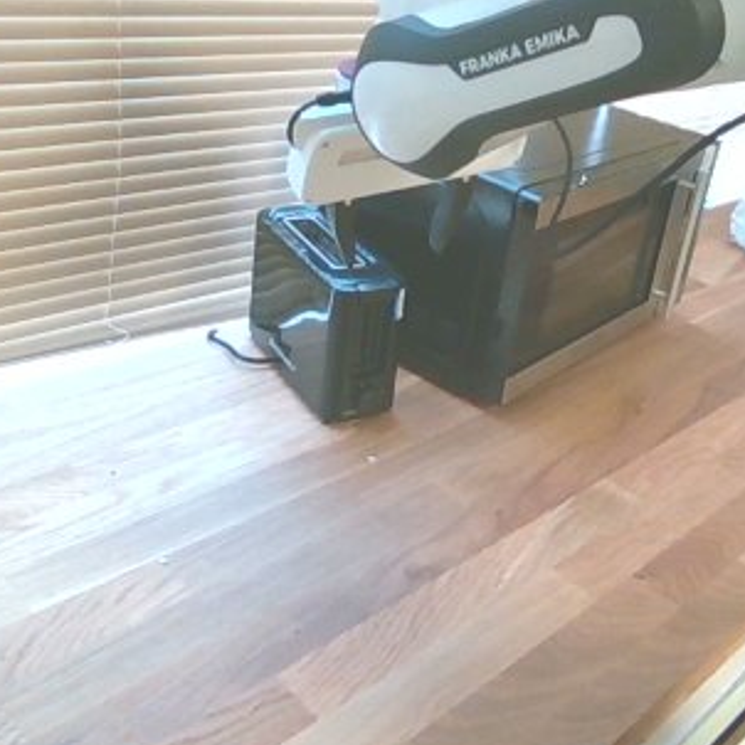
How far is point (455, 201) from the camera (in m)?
0.858
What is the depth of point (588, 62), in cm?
49.1
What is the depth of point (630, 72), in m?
0.479
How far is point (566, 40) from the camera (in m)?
0.491
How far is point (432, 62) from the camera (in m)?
0.550
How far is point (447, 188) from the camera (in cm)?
85.0
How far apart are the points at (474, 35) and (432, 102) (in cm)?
4.9
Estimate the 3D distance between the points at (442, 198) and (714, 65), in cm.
42.1
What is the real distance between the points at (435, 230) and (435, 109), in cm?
33.6
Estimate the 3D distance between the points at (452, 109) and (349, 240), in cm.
30.1
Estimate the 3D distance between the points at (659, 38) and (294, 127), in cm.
34.5
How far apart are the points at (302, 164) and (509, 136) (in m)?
0.196
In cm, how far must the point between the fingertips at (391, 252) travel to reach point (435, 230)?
4.5
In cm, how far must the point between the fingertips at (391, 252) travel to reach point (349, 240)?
6.4
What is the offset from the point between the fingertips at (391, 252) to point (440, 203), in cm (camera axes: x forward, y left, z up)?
-2.1, -4.5, 4.2
